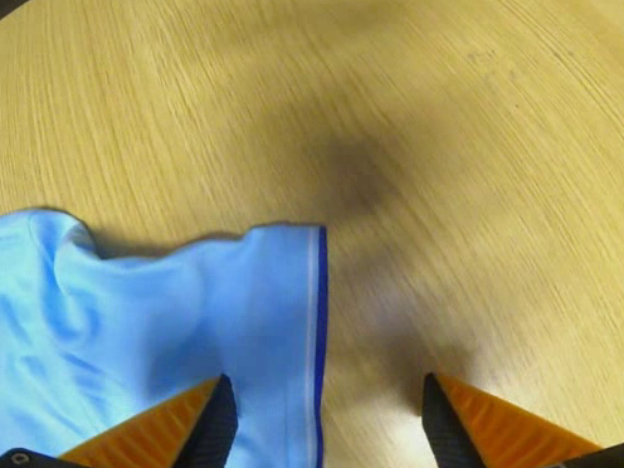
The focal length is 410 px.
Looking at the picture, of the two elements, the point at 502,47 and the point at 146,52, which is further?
the point at 146,52

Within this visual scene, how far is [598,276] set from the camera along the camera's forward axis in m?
0.123

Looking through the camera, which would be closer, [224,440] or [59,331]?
[224,440]

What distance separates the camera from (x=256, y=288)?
0.458 feet

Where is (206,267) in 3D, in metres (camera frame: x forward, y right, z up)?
(0.142, -0.038, -0.014)

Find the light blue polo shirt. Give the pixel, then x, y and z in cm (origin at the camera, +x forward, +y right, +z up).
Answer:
[78,344], at (14.3, -9.7, -5.3)

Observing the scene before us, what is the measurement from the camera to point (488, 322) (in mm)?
126

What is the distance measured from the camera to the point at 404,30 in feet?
0.499

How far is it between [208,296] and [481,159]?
11.4cm

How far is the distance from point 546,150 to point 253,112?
0.382ft

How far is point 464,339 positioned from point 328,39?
14.6cm

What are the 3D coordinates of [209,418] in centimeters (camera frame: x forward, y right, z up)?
(11.0, -3.1, -6.4)

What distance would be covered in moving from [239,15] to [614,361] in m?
0.235

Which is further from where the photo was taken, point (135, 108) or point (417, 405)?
point (135, 108)

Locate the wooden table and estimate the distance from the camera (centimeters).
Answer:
[518,193], 13.2 centimeters

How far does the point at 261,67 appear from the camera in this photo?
0.512ft

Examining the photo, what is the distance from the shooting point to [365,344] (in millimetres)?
133

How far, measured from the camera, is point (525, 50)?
0.471 feet

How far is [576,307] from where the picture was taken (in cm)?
12.2
